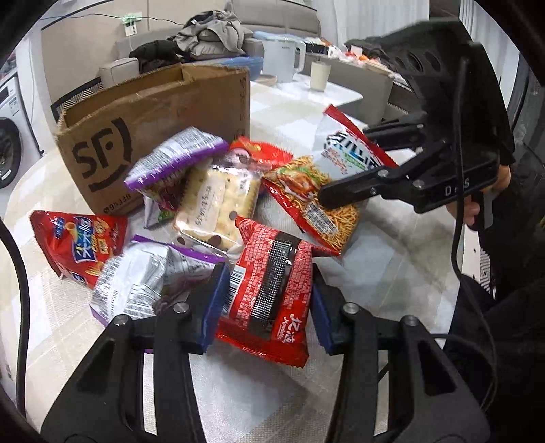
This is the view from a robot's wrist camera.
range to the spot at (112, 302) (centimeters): 12.1
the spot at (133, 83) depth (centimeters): 27.0
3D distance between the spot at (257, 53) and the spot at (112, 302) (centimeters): 261.0
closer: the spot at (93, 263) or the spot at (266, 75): spot at (93, 263)
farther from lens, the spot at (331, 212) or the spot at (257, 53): spot at (257, 53)
